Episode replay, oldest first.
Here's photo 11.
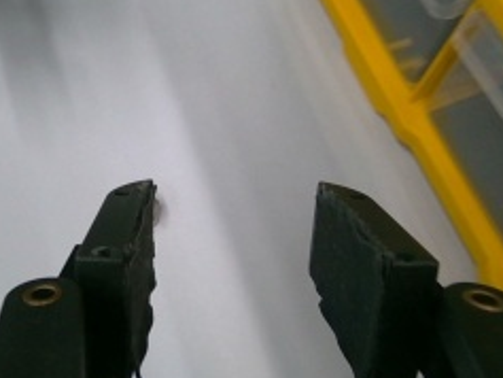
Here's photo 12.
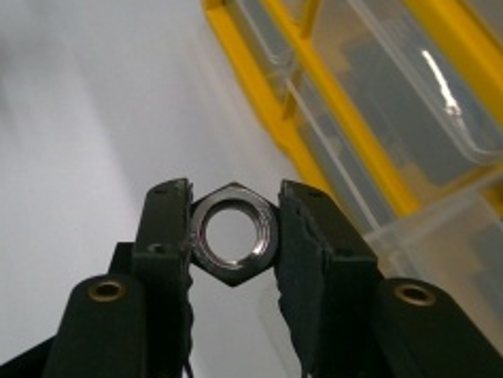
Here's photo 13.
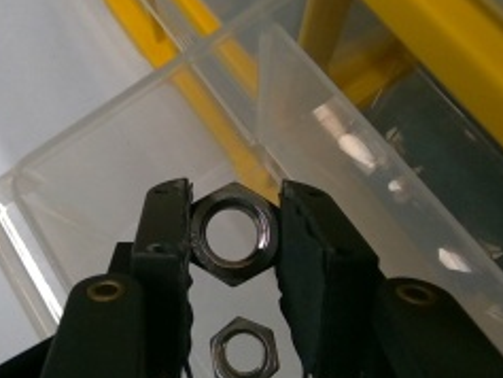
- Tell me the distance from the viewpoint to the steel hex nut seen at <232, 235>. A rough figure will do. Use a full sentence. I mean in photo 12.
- The steel hex nut seen at <232, 235> has a depth from the camera of 35 centimeters.
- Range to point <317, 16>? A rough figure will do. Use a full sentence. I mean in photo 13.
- The estimated depth of point <317, 16> from the camera is 12 centimeters.
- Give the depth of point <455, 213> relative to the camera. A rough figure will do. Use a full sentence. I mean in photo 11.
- The z-distance from the camera to point <455, 213> is 28 centimeters.
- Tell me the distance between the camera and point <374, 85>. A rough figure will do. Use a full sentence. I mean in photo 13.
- The distance between the lens and point <374, 85> is 19 centimeters.
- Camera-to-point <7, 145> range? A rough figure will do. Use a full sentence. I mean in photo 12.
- The image puts point <7, 145> at a depth of 37 centimeters.
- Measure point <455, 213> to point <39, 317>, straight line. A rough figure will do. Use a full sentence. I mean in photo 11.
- A string stretched from point <455, 213> to point <39, 317> would measure 26 centimeters.
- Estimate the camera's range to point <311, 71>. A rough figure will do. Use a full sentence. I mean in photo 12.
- Along the camera's viewing axis, point <311, 71> is 27 centimeters out.
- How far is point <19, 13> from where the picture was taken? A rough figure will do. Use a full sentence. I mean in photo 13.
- Along the camera's viewing axis, point <19, 13> is 34 centimeters out.
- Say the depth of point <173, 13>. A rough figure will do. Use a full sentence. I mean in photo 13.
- Relative to the camera, point <173, 13> sits at a depth of 21 centimeters.
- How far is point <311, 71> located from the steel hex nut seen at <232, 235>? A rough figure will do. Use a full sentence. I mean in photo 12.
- distance from point <311, 71> to the steel hex nut seen at <232, 235> is roughly 14 centimeters
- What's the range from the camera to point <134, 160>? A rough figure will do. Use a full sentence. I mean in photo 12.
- Measured from the camera, point <134, 160> is 37 centimeters away.
